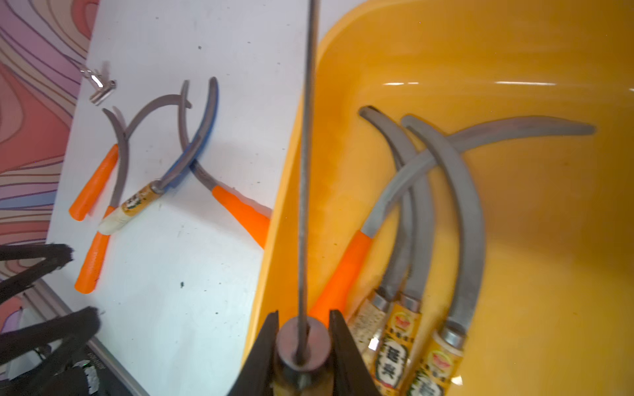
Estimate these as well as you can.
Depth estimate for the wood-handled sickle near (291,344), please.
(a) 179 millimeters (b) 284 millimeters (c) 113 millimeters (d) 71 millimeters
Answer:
d
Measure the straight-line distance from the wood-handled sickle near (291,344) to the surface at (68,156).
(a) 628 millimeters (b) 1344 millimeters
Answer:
a
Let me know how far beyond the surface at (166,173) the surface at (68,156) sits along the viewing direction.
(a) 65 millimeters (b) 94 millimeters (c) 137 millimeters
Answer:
c
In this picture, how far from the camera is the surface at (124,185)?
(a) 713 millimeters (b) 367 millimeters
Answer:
b
